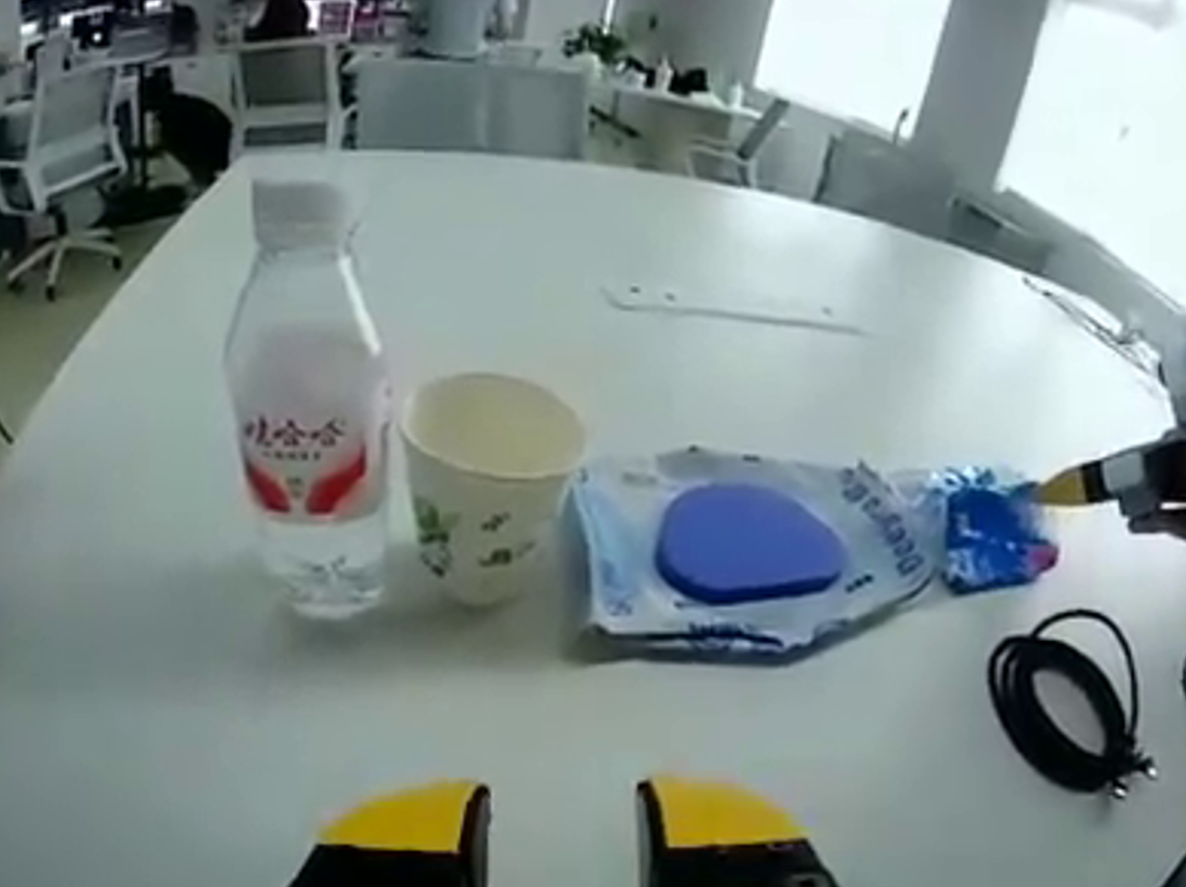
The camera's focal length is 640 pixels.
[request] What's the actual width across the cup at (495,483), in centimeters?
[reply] 6 centimeters or so.
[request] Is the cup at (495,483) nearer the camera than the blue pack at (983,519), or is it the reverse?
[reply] I'd say the cup.
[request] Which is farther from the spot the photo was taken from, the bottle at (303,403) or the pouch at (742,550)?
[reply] the pouch
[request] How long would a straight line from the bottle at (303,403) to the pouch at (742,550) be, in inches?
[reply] My estimate is 9 inches.
